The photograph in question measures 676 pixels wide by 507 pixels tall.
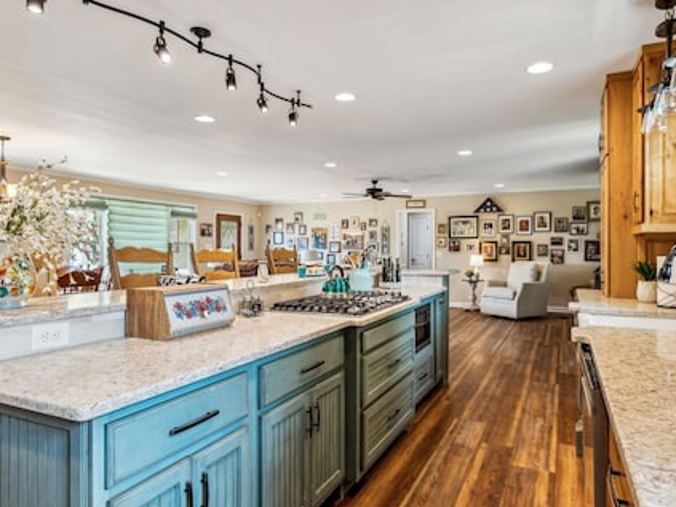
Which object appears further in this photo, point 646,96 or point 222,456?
point 646,96

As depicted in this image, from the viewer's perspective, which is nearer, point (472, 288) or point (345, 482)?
point (345, 482)

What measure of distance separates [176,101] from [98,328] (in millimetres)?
2394

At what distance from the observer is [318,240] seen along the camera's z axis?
11022mm

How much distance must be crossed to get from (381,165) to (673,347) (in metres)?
5.10

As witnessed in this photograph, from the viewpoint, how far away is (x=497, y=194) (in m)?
9.21

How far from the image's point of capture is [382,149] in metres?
5.43

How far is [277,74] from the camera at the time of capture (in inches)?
124

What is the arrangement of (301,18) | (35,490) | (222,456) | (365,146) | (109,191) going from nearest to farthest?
(35,490)
(222,456)
(301,18)
(365,146)
(109,191)

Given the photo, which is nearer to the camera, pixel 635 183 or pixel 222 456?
pixel 222 456

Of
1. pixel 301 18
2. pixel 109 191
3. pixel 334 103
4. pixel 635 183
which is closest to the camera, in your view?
pixel 301 18

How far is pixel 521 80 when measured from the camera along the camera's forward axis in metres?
3.21

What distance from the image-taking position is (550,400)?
3838mm

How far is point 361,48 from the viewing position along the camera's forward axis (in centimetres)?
273

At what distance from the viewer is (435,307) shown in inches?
154

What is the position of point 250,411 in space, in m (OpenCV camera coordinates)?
(-0.31, 0.56, 1.70)

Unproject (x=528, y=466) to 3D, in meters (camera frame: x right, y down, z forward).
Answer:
(1.11, 1.24, 2.74)

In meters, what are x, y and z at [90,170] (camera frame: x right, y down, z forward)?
(-3.52, -1.18, 6.86)

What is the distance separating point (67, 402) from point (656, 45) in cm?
324

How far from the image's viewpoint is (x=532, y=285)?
7759mm

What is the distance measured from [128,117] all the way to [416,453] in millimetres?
3550

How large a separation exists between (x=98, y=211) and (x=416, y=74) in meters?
6.23

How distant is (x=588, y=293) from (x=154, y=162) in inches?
206
